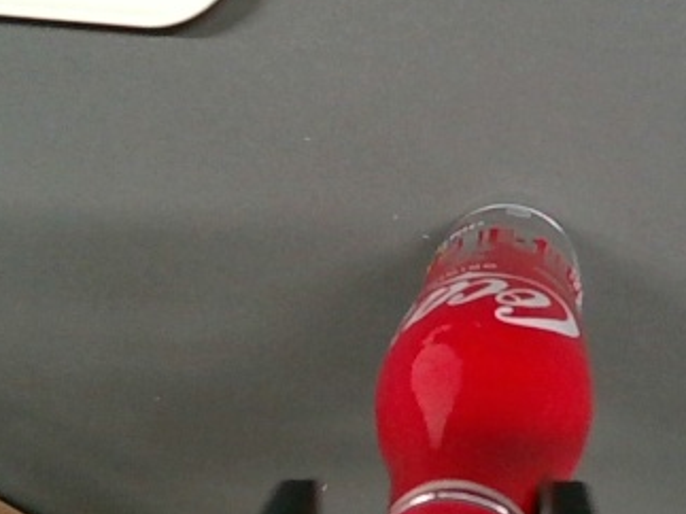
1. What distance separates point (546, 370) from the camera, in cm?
Its depth is about 17.5cm.
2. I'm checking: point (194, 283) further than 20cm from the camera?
yes
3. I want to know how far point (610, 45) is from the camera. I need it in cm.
Looks like 26.1cm.
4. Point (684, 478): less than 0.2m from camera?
no
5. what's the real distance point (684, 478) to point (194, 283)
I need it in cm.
Roughly 20.0cm.
